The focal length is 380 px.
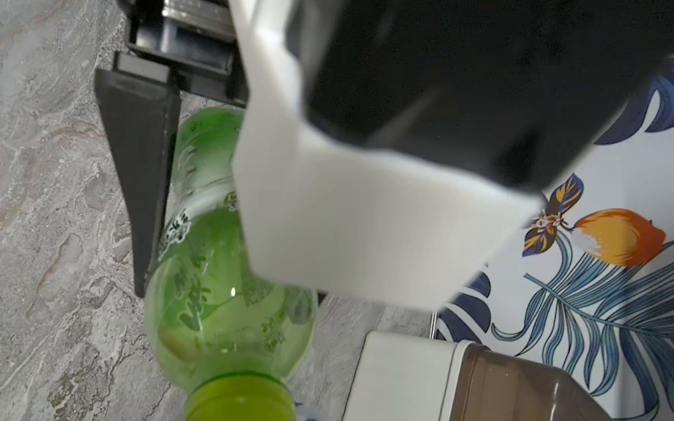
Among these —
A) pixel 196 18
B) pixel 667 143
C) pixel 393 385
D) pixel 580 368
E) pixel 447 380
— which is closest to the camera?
pixel 196 18

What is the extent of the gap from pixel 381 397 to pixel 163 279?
1.429ft

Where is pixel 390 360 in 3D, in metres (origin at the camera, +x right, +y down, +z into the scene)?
(0.062, 0.178, 0.495)

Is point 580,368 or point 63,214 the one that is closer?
point 63,214

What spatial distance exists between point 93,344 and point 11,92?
0.198 meters

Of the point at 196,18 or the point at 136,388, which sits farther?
the point at 136,388

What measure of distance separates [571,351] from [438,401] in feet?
0.812

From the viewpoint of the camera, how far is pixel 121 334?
11.30 inches

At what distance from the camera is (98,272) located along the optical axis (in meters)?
0.278

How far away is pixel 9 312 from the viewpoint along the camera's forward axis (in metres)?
0.228

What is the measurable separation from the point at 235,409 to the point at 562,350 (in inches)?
24.23

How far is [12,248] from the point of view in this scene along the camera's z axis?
9.17 inches

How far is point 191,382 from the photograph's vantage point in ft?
0.305

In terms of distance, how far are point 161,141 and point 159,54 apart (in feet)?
0.082

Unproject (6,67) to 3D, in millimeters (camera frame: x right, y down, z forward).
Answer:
(-250, -104, 240)

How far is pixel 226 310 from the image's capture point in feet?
0.306

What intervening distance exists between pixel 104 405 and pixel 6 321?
0.337 feet

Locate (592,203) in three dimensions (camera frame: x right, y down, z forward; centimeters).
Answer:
(34.9, -0.6, 64.1)

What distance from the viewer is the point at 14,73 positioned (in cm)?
24.3

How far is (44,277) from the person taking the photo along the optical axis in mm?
247

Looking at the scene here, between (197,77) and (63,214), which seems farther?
(63,214)

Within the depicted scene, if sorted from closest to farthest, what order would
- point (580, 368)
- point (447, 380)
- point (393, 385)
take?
point (447, 380)
point (393, 385)
point (580, 368)

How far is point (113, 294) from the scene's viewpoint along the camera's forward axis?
28.5cm
